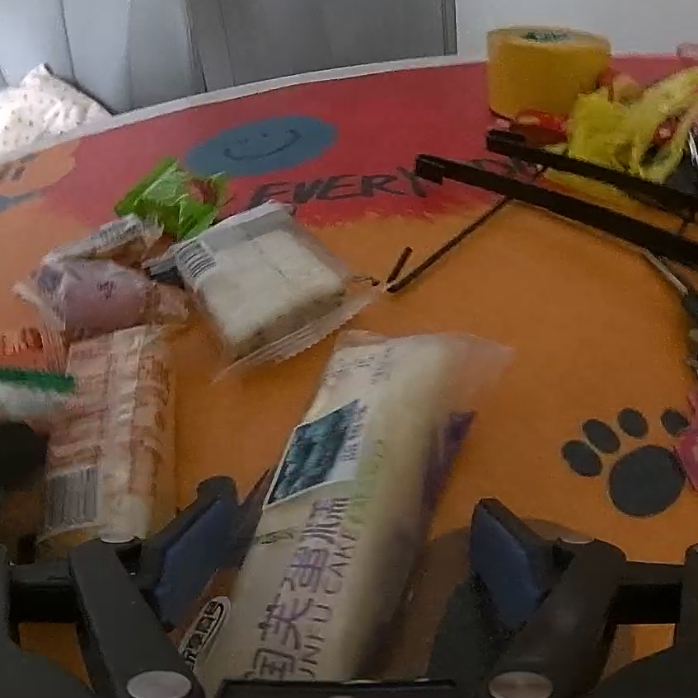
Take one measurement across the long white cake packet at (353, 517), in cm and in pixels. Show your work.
True size: about 3.9 cm
Endpoints: (271, 482), (419, 546)
Size in the image = sqrt((419 - 271)^2 + (546 - 482)^2) = 161 px
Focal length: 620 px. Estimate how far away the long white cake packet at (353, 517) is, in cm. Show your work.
Depth = focal length * true size / size in the image = 620 * 3.9 / 161 = 15.0 cm
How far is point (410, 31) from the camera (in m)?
1.72
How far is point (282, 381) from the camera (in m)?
0.21
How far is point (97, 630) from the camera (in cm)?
6.7
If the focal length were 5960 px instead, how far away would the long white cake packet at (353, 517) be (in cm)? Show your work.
Depth = focal length * true size / size in the image = 5960 * 3.9 / 161 = 144.4 cm
